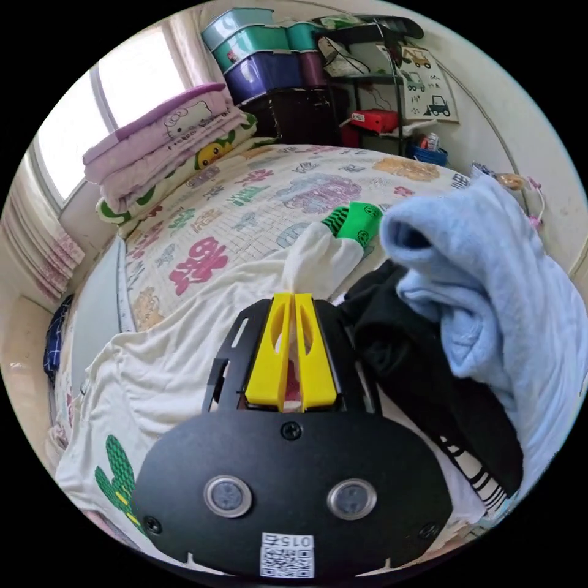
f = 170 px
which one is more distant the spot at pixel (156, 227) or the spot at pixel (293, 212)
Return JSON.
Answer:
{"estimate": "spot at pixel (156, 227)"}
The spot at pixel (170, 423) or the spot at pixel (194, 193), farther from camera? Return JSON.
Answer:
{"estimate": "spot at pixel (194, 193)"}
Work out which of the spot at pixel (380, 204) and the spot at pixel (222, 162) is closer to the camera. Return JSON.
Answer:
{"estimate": "spot at pixel (380, 204)"}
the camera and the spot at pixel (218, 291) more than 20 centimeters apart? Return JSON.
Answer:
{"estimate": true}
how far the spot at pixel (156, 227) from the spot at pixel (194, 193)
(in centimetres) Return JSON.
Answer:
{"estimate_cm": 31.4}
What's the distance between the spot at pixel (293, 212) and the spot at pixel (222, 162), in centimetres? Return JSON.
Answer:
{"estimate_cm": 100.1}
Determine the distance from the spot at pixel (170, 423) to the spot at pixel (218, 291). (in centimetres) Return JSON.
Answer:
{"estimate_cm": 31.2}
